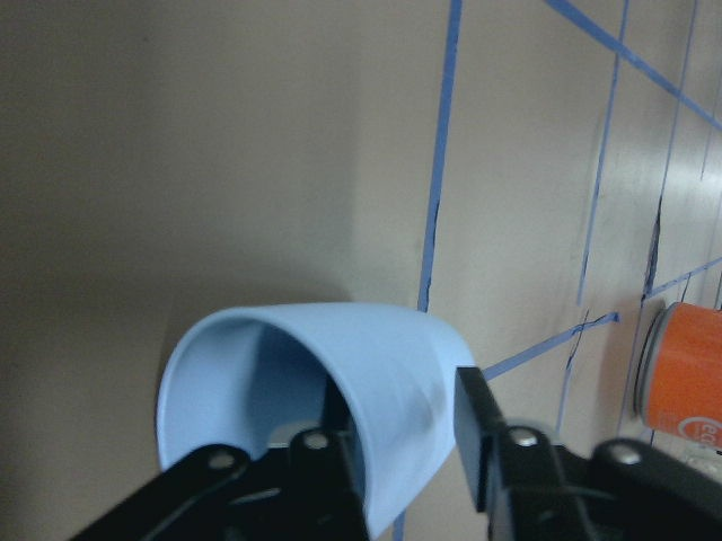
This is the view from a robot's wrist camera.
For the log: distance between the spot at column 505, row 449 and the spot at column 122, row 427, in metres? ~0.117 metres.
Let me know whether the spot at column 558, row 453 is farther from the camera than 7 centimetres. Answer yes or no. Yes.
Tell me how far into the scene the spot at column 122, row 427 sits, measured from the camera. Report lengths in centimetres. ~16.2 centimetres.
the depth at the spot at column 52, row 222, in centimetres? ~13.6 centimetres.
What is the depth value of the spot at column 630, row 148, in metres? ~0.491 metres.
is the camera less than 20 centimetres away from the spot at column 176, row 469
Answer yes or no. Yes.
